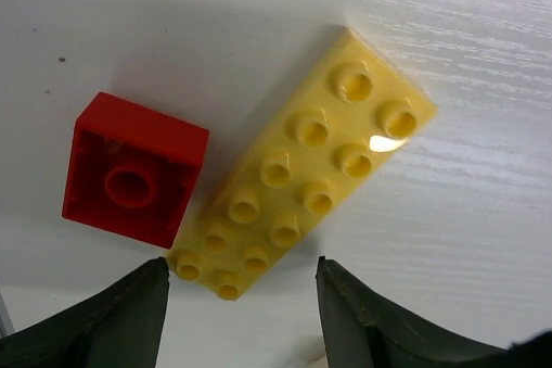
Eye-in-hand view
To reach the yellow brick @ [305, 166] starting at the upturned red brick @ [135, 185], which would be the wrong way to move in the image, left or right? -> left
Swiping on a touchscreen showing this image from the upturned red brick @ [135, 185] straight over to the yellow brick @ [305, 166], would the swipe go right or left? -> right
